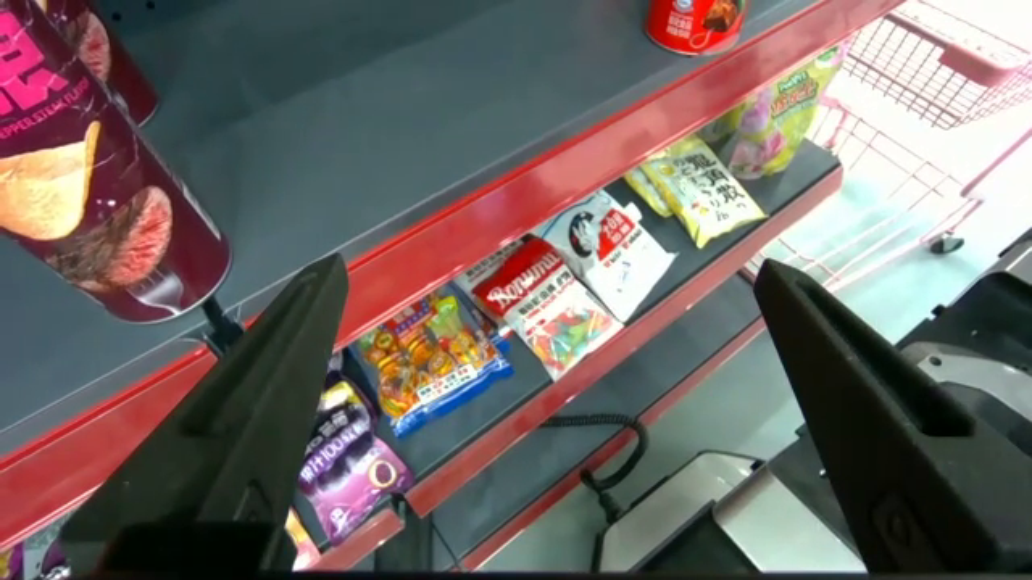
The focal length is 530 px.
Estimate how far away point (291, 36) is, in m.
0.40
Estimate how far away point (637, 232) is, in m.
0.78
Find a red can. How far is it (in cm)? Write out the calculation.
Position in the image: (694, 26)
Endpoints: (647, 27), (740, 27)
Span in pixels = 740 − 647 = 93 px
Real span ≈ 6.2 cm
Distance = focal length × real span ÷ span in pixels = 530 × 6.2 ÷ 93 = 35.3 cm
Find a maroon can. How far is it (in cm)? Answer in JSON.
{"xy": [102, 211], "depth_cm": 20.9}
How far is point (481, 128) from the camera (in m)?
0.33
